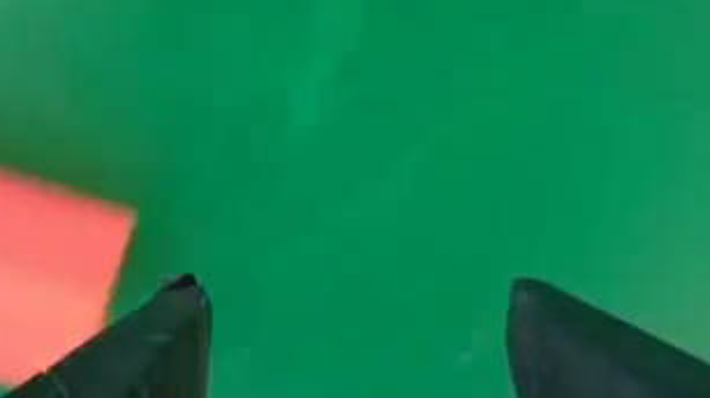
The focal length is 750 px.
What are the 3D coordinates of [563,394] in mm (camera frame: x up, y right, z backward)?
(-23, 24, -91)

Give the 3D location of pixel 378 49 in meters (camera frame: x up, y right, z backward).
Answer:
(0.039, 0.005, -0.196)

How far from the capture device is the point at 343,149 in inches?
8.39

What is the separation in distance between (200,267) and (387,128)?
74 mm

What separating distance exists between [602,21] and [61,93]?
14.3 cm

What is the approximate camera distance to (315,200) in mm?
223

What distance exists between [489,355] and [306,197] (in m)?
0.101

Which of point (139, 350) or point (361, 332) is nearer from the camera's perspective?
point (139, 350)

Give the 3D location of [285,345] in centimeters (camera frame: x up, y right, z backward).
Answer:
(-5.1, -2.5, -26.0)

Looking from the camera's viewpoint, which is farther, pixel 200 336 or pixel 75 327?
pixel 75 327

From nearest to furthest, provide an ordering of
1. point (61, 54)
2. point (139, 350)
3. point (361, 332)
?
point (139, 350), point (61, 54), point (361, 332)

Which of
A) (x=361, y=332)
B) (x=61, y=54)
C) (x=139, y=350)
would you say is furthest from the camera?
(x=361, y=332)

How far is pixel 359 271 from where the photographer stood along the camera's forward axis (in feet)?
0.800

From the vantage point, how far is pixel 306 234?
231mm

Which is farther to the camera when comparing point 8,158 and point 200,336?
point 8,158

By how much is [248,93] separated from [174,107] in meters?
0.020

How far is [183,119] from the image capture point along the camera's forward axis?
0.658ft

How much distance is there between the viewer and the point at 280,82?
0.197 m

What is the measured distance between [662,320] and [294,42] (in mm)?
172

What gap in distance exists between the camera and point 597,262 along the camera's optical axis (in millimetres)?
254

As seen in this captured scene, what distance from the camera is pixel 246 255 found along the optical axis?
233 millimetres

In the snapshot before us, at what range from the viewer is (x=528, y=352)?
101mm

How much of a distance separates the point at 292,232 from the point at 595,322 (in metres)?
0.145
